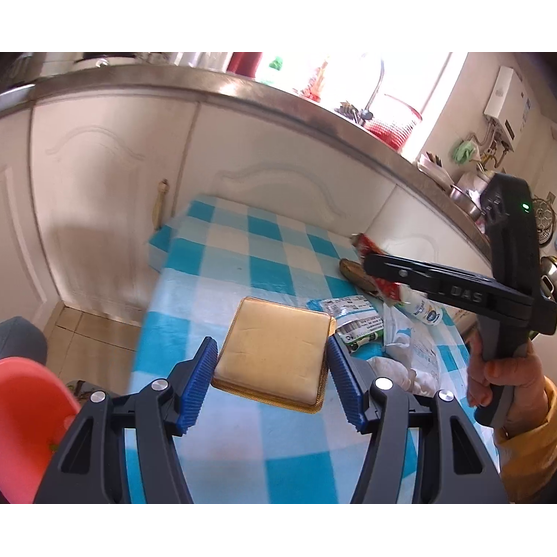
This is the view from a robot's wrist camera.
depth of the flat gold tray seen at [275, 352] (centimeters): 11.5
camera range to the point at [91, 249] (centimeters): 41.0
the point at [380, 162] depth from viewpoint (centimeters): 34.4
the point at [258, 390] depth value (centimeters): 10.1
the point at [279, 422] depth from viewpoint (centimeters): 14.6
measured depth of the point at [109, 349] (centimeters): 58.1
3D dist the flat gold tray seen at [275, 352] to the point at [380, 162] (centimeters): 39.0
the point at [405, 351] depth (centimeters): 23.2
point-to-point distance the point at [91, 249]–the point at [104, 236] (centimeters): 6.9
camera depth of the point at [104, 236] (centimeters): 39.6
